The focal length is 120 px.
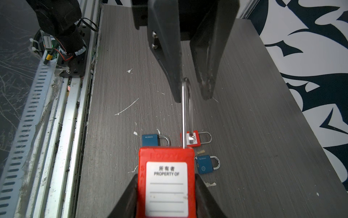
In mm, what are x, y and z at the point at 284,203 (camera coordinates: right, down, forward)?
(303, 223, 311)

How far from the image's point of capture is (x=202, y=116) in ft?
1.21

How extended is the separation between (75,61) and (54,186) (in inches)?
11.89

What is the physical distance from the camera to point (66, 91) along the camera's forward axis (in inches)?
13.08

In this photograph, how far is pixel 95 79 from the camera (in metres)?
0.36

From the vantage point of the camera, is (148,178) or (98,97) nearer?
(148,178)

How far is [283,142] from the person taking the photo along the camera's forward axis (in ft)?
1.25

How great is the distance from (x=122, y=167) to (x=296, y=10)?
0.80 meters

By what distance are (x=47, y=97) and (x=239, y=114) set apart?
0.55 m

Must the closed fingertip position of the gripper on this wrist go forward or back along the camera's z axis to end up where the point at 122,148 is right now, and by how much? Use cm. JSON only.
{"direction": "forward", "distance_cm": 20.4}

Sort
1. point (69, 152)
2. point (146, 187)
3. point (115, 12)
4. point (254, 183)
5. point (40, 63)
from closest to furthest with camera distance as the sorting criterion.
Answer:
1. point (146, 187)
2. point (69, 152)
3. point (254, 183)
4. point (40, 63)
5. point (115, 12)

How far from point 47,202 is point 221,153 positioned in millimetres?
400

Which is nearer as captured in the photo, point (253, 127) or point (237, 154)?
point (237, 154)

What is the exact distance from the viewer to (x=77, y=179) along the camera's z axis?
0.26m

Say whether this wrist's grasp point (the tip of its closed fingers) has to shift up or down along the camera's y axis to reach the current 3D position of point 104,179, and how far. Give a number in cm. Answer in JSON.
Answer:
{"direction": "down", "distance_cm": 9.3}

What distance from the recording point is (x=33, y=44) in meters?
0.35

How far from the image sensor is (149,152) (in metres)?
0.08

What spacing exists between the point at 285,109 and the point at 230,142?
272mm

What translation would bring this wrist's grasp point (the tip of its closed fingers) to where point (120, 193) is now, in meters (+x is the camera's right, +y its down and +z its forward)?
(-0.097, 0.118, 0.168)

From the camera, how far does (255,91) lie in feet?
1.47

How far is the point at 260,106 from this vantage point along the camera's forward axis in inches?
16.69

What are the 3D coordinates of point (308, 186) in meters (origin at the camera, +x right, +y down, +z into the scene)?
(0.398, 0.199, 0.340)

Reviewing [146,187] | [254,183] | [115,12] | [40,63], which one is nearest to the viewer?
[146,187]

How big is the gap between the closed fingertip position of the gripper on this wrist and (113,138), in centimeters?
24.7

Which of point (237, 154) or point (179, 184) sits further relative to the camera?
point (237, 154)

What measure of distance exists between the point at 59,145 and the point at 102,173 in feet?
0.38

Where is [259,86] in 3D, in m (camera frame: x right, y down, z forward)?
(0.354, -0.084, 0.462)
